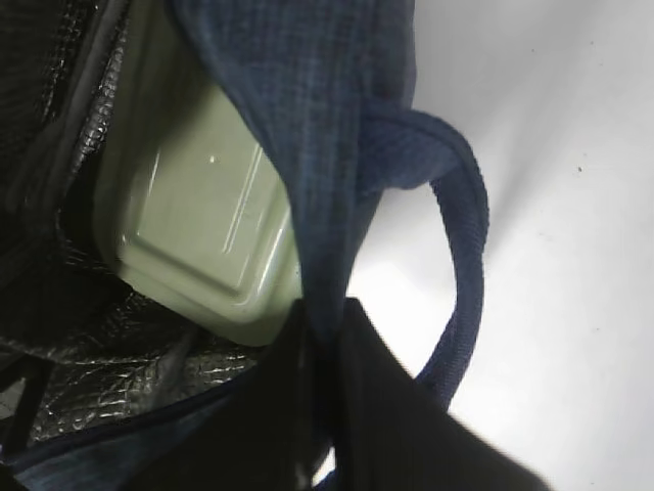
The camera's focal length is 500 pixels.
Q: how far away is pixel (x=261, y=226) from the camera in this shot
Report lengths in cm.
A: 20.1cm or so.
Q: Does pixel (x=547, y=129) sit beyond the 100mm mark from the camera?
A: Yep.
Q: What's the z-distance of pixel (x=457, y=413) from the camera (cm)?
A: Roughly 28.5cm.
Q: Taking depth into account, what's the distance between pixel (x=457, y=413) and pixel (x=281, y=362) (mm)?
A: They're about 228mm apart.
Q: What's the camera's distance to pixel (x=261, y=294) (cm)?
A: Depth: 20.6cm.
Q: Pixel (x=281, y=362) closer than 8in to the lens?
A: Yep.
